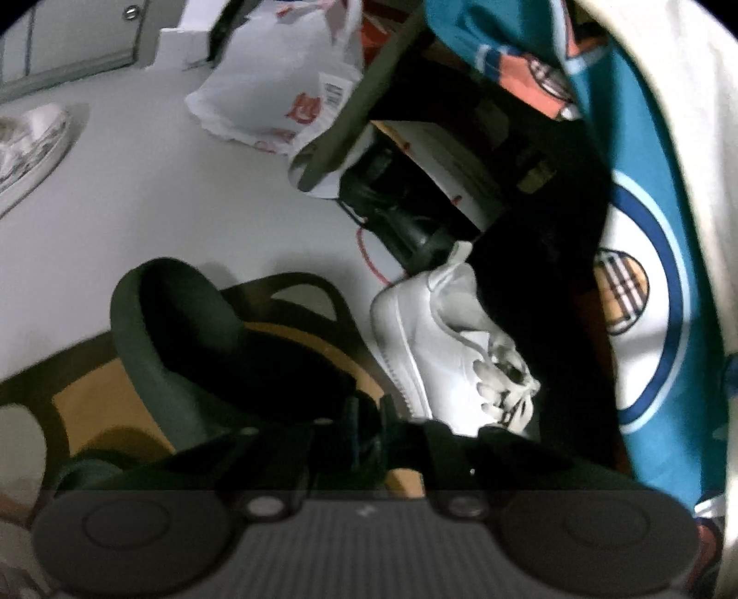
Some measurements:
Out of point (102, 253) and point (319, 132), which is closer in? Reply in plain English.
Of point (319, 132) and point (102, 253), the one nearer the lens is point (102, 253).

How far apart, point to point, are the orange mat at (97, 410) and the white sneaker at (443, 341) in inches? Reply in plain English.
From the orange mat at (97, 410) to the white sneaker at (443, 341) it is 11 in.

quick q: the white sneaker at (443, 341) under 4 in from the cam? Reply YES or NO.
NO

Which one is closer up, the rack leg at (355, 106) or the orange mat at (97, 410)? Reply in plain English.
Measured from the camera, the closer of the rack leg at (355, 106) and the orange mat at (97, 410) is the orange mat.

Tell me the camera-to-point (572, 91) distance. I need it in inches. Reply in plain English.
In this image, the depth of point (572, 91) is roughly 5 in.

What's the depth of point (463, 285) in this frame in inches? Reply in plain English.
Relative to the camera, point (463, 285) sits at a depth of 12 in.

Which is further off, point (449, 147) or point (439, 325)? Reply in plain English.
As for point (449, 147) and point (439, 325), the farther away is point (449, 147).

